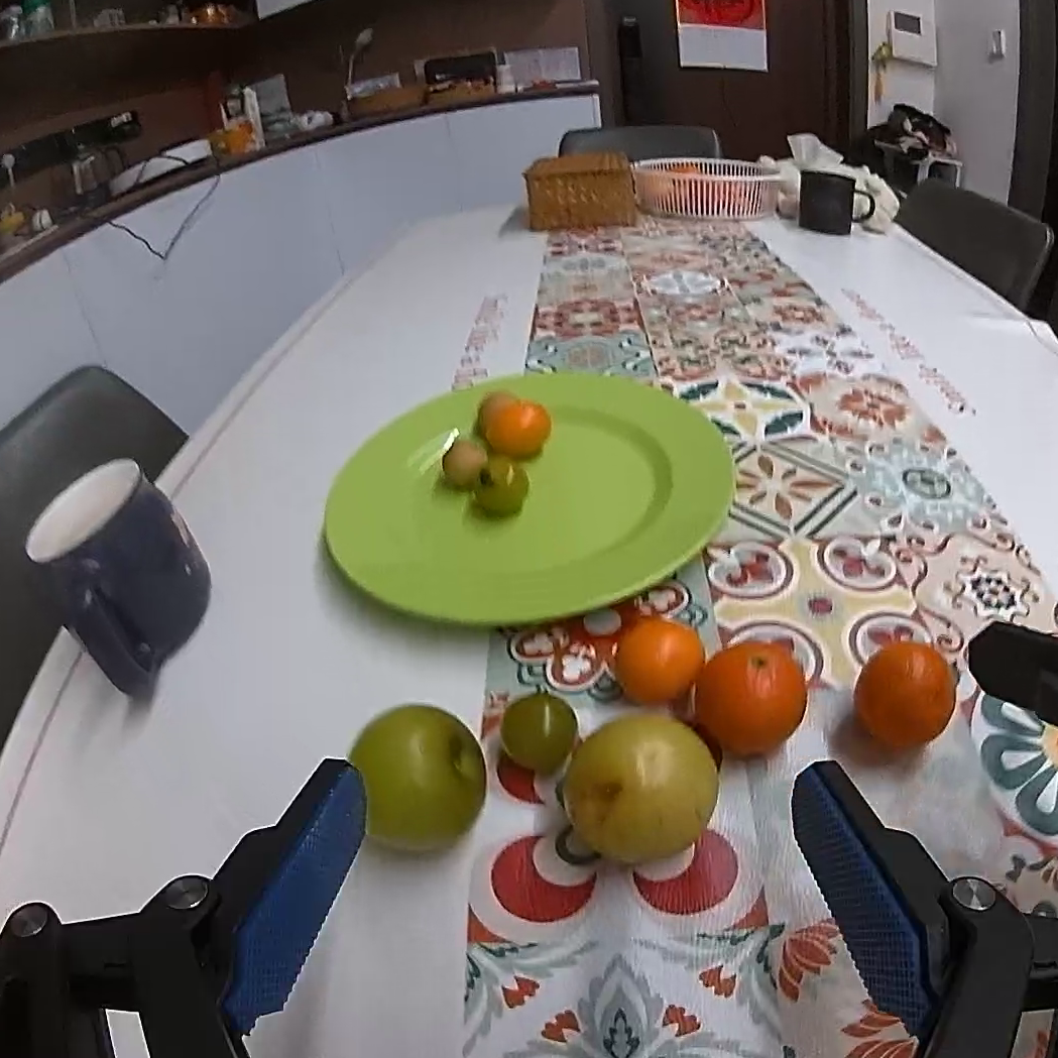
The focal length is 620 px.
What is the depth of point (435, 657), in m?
0.266
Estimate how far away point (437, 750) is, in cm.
18.6
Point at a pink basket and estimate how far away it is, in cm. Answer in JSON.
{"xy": [706, 185], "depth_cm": 75.3}
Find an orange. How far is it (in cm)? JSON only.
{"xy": [517, 426], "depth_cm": 33.8}
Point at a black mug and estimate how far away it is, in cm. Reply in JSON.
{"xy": [828, 200], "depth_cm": 72.0}
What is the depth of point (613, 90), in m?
1.620
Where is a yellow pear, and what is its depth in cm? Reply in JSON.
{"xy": [642, 789], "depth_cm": 16.9}
